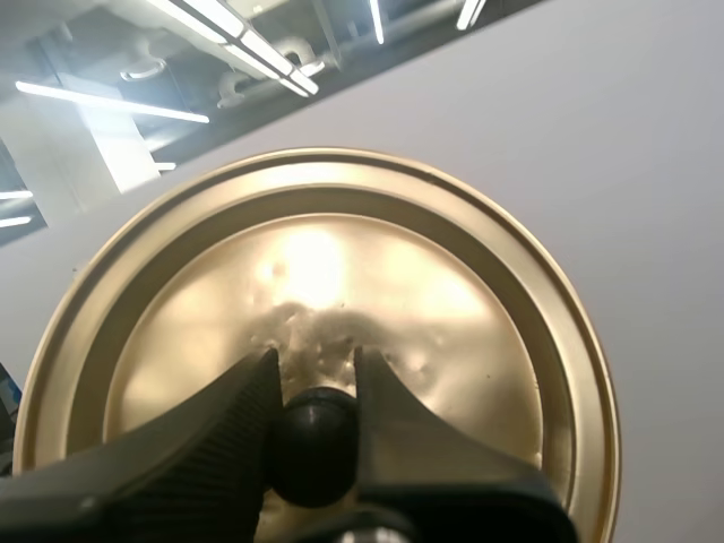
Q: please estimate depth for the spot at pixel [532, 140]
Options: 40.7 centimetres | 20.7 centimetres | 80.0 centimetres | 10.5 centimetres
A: 40.7 centimetres
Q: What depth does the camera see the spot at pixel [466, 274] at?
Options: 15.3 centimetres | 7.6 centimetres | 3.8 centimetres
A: 15.3 centimetres
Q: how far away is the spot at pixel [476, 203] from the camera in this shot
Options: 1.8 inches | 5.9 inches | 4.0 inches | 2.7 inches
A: 5.9 inches
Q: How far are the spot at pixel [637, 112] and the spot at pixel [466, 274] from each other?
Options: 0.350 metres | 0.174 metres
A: 0.350 metres
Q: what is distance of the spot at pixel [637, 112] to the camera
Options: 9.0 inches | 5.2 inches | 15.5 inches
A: 15.5 inches
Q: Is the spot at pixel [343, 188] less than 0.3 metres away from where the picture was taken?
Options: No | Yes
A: Yes
